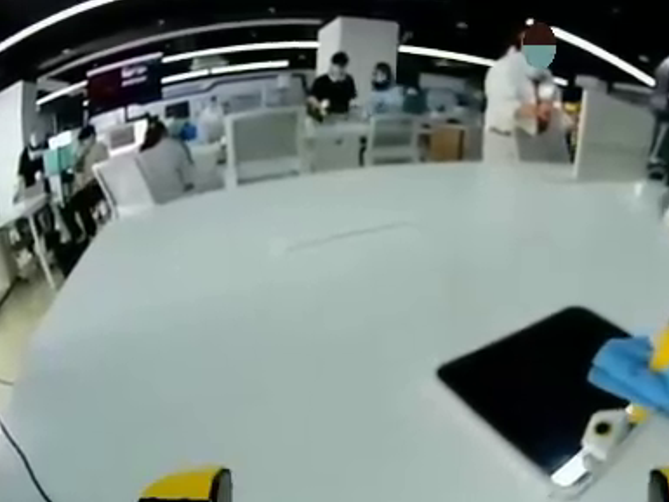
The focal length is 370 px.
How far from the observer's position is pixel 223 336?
15.62 inches

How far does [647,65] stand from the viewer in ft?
10.323

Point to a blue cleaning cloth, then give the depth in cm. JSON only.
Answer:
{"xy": [650, 376], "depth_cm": 22.4}

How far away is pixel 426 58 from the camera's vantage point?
14.527 ft

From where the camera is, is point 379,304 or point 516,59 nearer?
point 379,304

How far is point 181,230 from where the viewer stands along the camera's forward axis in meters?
0.801

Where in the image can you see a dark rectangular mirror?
[532,389]

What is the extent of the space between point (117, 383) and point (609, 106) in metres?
1.600

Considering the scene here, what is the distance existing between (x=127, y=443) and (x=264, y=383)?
14.6 centimetres

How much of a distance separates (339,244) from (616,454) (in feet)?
1.661

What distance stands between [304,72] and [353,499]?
5391 millimetres

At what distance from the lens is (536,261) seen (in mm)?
514

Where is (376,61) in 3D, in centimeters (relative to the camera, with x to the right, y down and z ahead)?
(36.1, -227.8, 401.5)

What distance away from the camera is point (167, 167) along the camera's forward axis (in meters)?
2.063

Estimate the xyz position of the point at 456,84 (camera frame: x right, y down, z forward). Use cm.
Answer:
(153.3, -238.5, 460.3)

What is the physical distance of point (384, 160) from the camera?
3.262 metres

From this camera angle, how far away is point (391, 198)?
88.8 cm

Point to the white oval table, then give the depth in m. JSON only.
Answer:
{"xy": [289, 337], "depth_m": 0.382}

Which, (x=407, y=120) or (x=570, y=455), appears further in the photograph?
(x=407, y=120)

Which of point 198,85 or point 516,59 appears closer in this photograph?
point 516,59

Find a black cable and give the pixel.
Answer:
[11, 440]
